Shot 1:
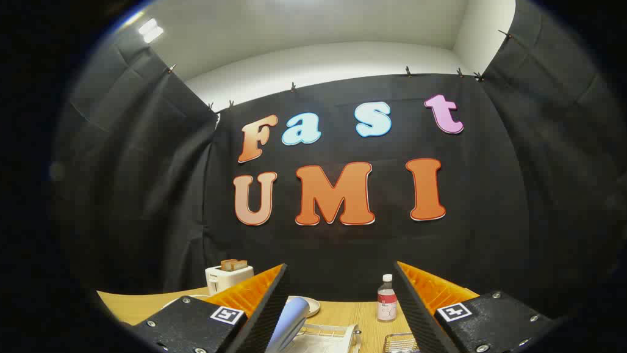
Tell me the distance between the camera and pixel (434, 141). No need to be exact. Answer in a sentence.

It's 0.78m away.

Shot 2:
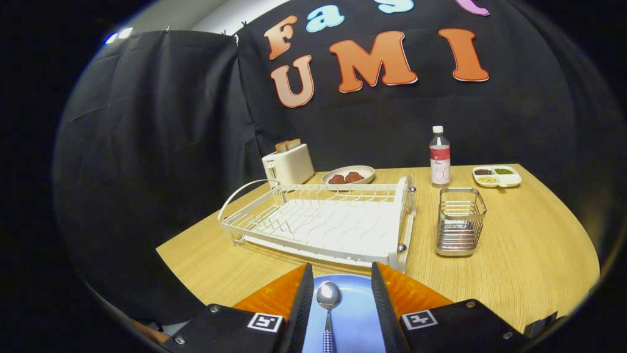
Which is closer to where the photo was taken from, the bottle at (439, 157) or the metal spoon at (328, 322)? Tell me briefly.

the metal spoon

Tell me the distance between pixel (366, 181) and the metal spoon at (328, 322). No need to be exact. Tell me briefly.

Roughly 0.50m.

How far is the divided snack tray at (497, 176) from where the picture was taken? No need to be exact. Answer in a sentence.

That's 0.40m.

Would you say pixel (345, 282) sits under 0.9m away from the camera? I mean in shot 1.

Yep.

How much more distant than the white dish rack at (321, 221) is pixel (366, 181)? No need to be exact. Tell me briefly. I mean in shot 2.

Roughly 0.17m farther from the camera.

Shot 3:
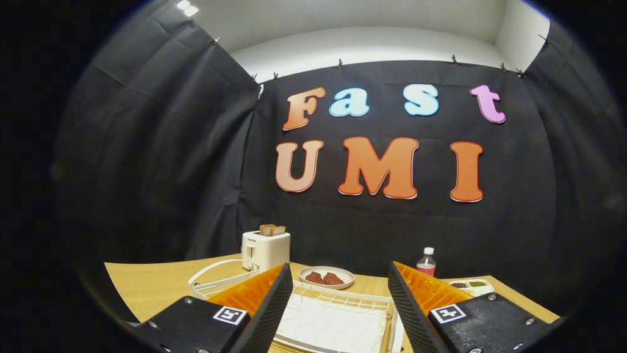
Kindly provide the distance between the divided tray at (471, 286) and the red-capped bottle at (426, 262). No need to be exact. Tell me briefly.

About 0.25m apart.

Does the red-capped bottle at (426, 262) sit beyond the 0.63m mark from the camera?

Nope.

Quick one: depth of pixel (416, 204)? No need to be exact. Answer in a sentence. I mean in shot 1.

It's 0.72m away.

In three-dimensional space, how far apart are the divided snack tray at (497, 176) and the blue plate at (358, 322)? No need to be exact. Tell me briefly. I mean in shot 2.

Around 0.57m, point to point.

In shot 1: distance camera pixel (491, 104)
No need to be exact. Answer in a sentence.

The camera is 0.71m from pixel (491, 104).

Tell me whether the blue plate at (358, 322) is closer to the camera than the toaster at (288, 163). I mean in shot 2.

Yep.

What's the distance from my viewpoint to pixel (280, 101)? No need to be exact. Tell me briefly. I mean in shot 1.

Close to 1.18m.

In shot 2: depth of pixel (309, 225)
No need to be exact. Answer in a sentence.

It's roughly 0.45m from the lens.

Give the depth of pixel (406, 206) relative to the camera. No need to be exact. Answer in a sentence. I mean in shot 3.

It's about 0.74m away.

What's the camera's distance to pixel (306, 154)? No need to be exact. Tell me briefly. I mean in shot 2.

Looks like 0.80m.

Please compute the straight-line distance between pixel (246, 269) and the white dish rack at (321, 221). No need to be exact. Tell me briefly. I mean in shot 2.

approx 0.21m

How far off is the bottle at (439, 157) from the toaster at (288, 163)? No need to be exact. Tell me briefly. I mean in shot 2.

Close to 0.48m.

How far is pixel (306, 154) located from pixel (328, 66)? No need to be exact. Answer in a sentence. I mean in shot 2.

They're about 0.48m apart.

